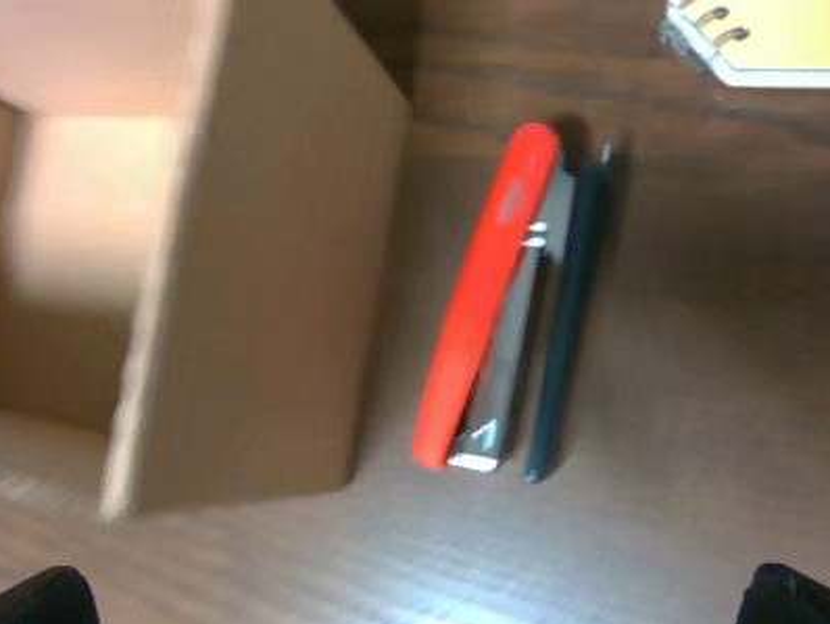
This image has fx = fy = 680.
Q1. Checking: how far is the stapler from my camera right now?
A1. 19.5 centimetres

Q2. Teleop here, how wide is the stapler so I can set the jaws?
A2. 2.3 centimetres

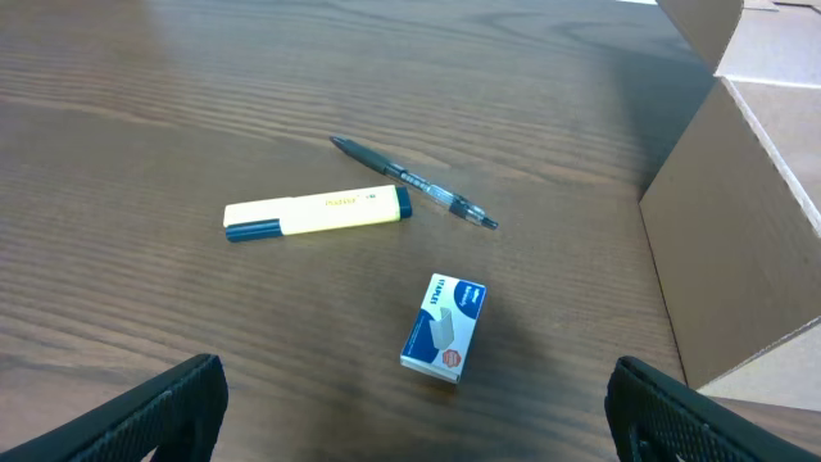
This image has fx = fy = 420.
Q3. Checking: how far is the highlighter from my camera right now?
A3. 26.7 centimetres

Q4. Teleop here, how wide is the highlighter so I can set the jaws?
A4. 2.3 centimetres

